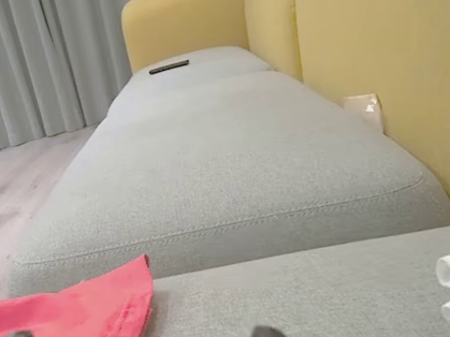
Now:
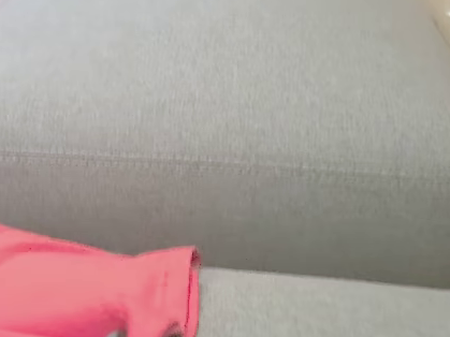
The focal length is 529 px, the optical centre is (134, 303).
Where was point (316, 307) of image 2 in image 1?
[315, 249]
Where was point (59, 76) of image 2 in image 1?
[113, 203]
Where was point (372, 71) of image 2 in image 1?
[322, 150]
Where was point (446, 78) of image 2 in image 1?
[375, 142]
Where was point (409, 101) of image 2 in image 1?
[352, 158]
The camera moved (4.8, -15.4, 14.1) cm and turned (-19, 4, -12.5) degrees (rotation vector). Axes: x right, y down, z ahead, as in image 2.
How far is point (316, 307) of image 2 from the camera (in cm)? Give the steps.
Match in image 1: (315, 249)
Lens distortion: small
Without the rotation = (315, 249) rotated by (19, -4, 12.5) degrees = (315, 104)
Shift in y = 104 - 307 = -203 px
Pixels from centre = 104 - 303 = -199 px
Depth = (focal length * move down - pixels from centre * move ahead) / shift = (529 * (-15.4) - (-199) * 14.1) / (-203) = (-8146.6 - (-2805.9)) / (-203) = -5340.7 / (-203) = 26.3 cm
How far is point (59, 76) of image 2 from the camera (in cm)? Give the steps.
Match in image 1: (113, 203)
Lens distortion: small
Without the rotation = (113, 203) rotated by (19, -4, 12.5) degrees = (117, -5)
Shift in y = -5 - 76 = -81 px
Pixels from centre = -5 - 303 = -308 px
Depth = (focal length * move down - pixels from centre * move ahead) / shift = (529 * (-15.4) - (-308) * 14.1) / (-81) = (-8146.6 - (-4342.8)) / (-81) = -3803.8 / (-81) = 47.0 cm
